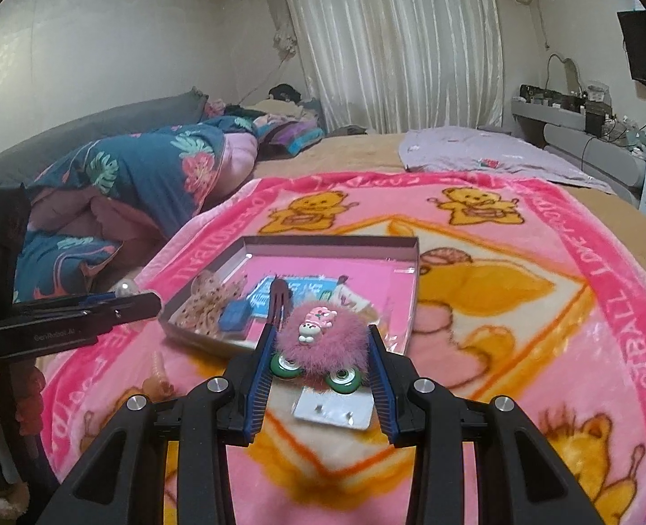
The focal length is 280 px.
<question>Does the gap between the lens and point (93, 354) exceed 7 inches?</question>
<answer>Yes</answer>
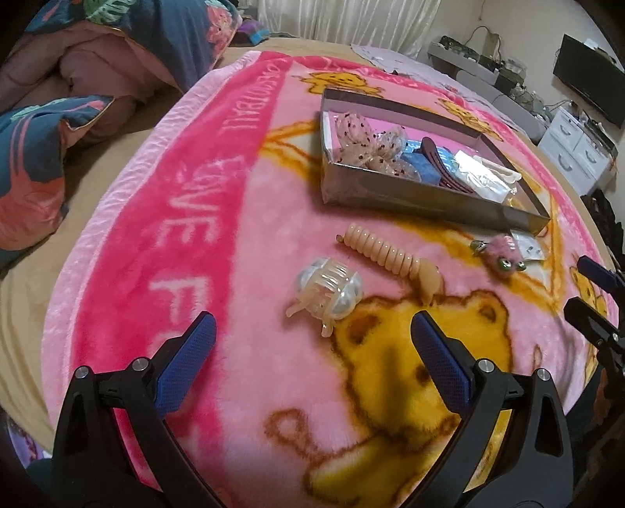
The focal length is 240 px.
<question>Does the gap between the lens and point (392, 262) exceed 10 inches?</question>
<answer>No</answer>
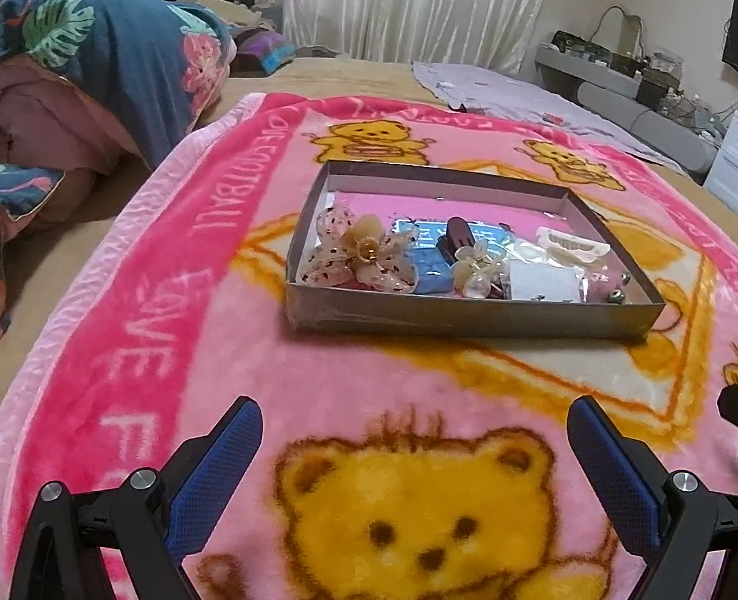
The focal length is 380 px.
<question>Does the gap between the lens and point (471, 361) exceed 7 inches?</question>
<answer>Yes</answer>
